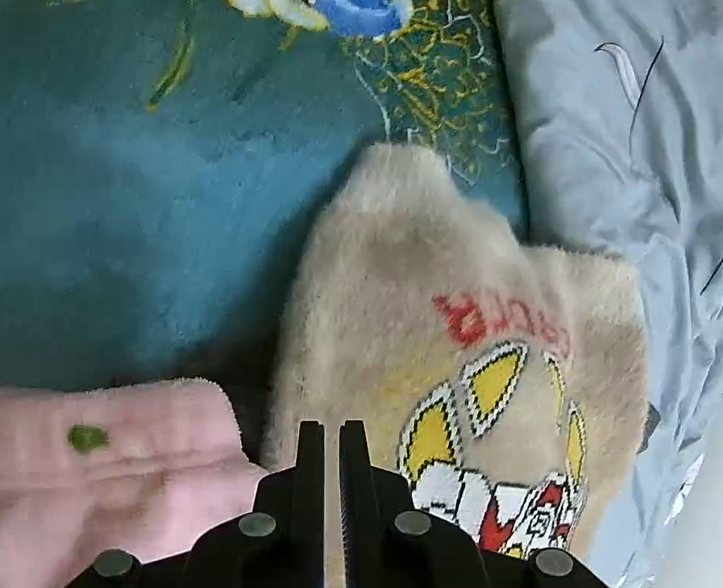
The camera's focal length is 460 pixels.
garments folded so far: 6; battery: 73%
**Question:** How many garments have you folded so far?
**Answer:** I have folded 6 garments so far.

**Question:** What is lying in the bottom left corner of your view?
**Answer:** A fuzzy pink cloth item

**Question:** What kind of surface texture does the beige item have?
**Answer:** It has a soft, fuzzy, knitted texture.

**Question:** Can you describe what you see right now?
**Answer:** My black gripper is over a fuzzy beige knitted garment and a pink cloth item, lying on a teal cover with pale grey-blue bedding to the right.

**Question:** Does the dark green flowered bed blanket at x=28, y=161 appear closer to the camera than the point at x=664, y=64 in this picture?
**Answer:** yes

